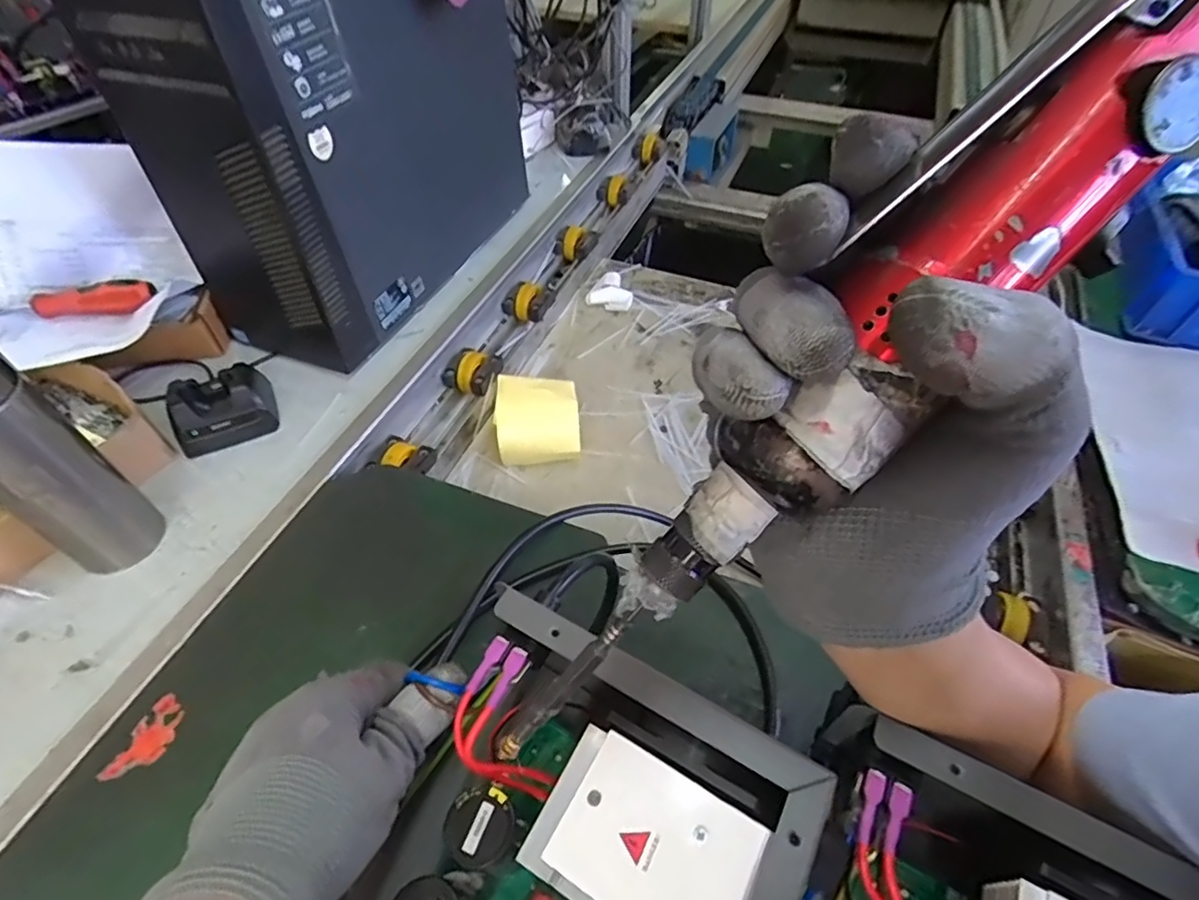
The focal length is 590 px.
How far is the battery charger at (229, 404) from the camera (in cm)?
56.3
